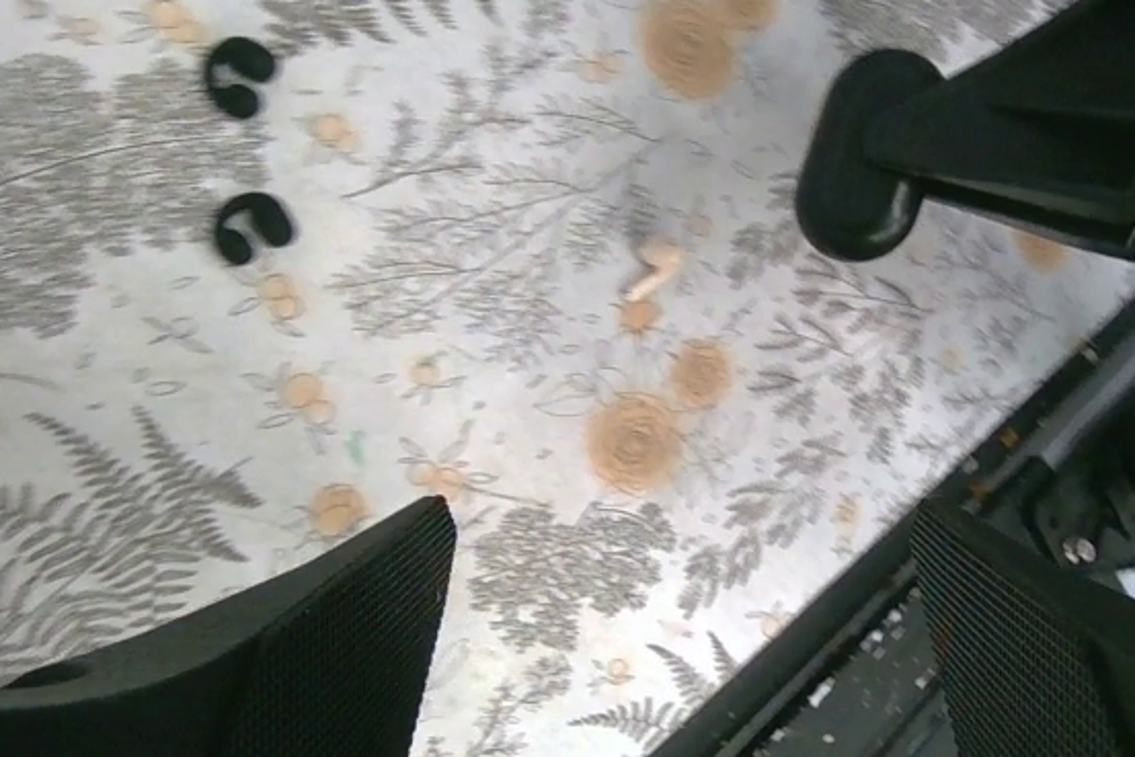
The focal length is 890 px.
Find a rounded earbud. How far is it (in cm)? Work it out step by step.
Location: (269, 222)
Edges: (213, 242), (283, 209)
Apparent size = sqrt((283 - 213)^2 + (242 - 209)^2) = 77 px
Real size: about 2.5 cm
Distance from the camera = focal length * real size / apparent size = 890 * 2.5 / 77 = 28.9 cm
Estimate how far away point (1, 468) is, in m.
0.27
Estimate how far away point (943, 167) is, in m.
0.25
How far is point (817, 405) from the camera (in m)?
0.41
